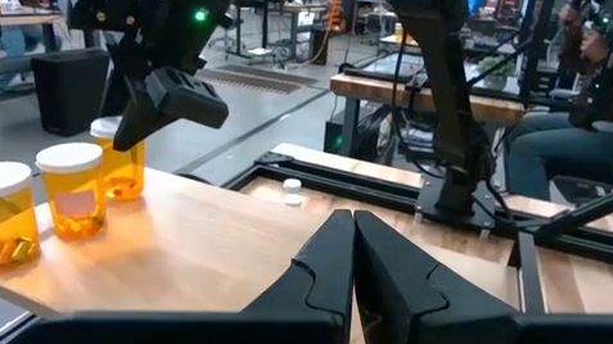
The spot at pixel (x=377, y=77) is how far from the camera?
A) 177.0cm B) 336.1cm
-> A)
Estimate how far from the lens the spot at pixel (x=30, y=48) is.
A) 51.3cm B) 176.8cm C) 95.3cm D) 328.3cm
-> D)
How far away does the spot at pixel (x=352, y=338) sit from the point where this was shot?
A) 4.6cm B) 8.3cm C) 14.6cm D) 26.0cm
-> D)
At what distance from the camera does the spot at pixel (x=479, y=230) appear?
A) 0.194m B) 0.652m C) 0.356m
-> B)
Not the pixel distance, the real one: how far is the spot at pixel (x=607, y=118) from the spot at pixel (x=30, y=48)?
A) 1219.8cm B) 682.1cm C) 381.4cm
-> C)
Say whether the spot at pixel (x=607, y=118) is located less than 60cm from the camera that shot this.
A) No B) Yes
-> A)
